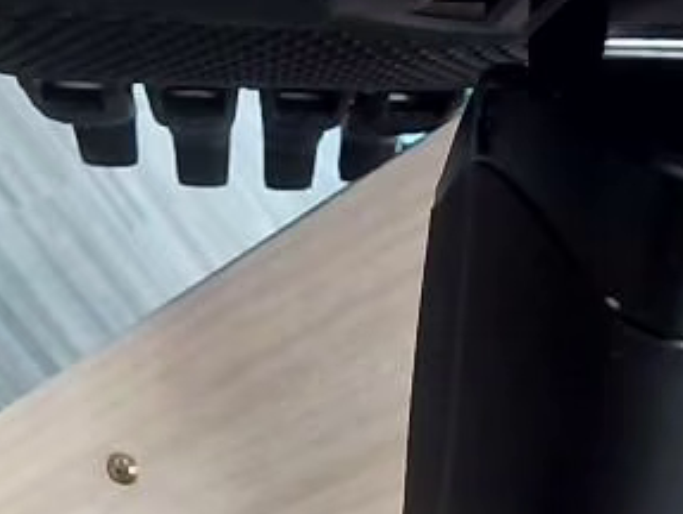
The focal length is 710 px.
[request] Estimate, in the real 3D scene, the distance from the spot at pixel (239, 13) to the spot at pixel (422, 153). Use centimetres. Number only.
[reply] 8.6
[request] distance from camera to the spot at pixel (627, 491) in centimetres? Number only.
[reply] 4.6
[request] Which of the spot at pixel (282, 277) and the spot at pixel (636, 277) is the camera farther from?
[reply] spot at pixel (282, 277)
[request] hey which is further back, the spot at pixel (239, 13) or the spot at pixel (115, 148)
[reply] spot at pixel (115, 148)
[request] Is the spot at pixel (422, 153) nearer to the camera than the spot at pixel (631, 15), or the other way round?
[reply] spot at pixel (631, 15)
